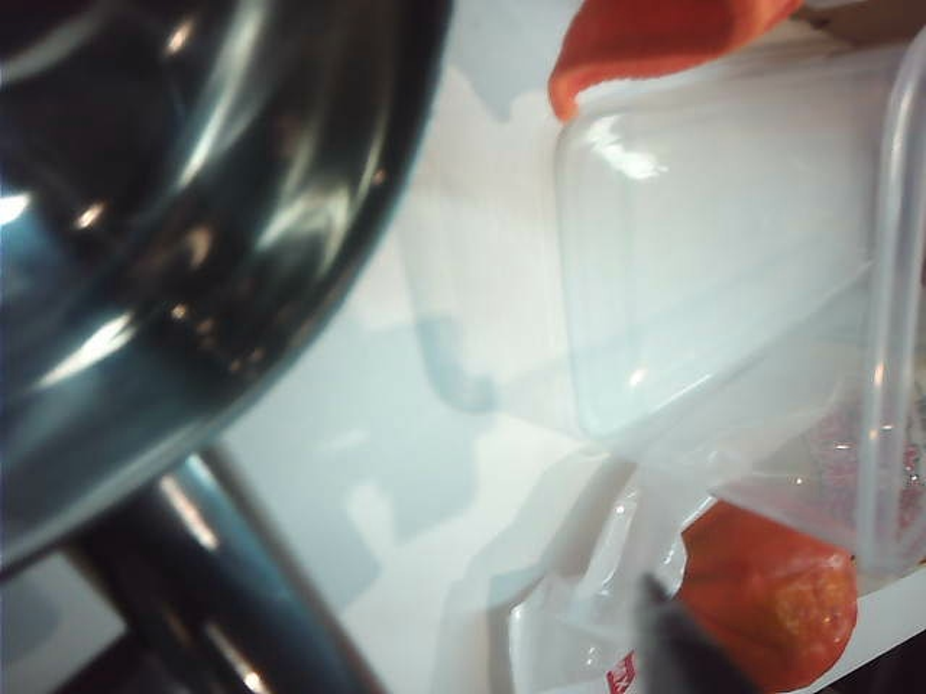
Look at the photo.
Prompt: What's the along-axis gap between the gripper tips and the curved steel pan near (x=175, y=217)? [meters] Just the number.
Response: 0.071

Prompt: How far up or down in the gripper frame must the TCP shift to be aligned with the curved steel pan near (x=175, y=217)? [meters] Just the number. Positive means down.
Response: -0.036

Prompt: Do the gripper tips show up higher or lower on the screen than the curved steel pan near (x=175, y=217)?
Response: lower

